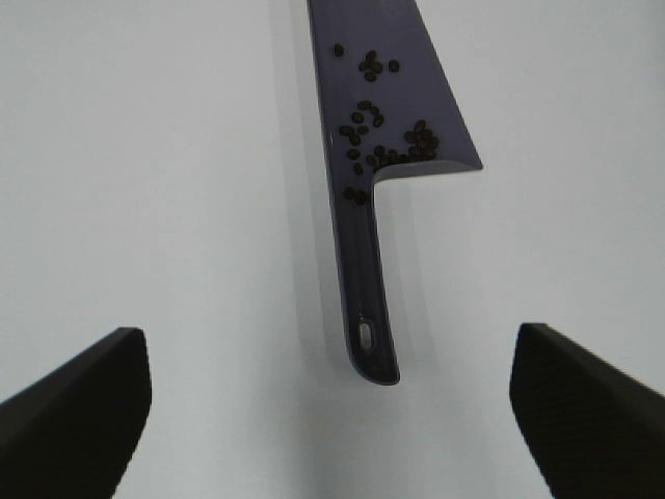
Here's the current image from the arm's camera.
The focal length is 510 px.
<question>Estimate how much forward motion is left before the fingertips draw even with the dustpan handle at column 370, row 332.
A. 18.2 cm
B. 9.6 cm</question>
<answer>A</answer>
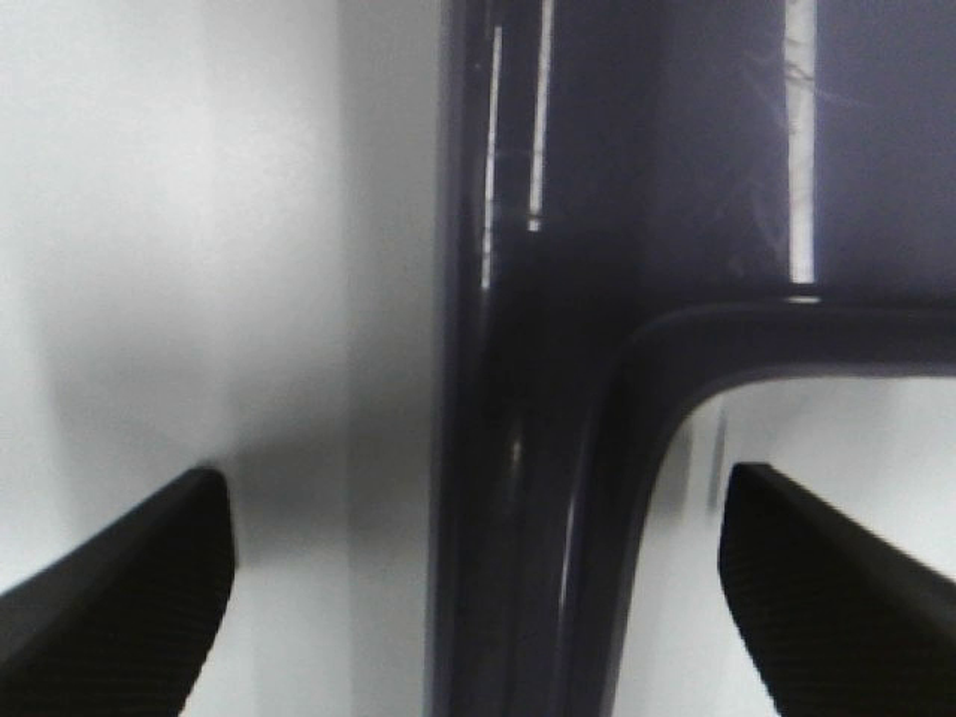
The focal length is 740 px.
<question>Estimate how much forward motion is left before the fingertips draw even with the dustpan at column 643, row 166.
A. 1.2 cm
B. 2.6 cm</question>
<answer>A</answer>
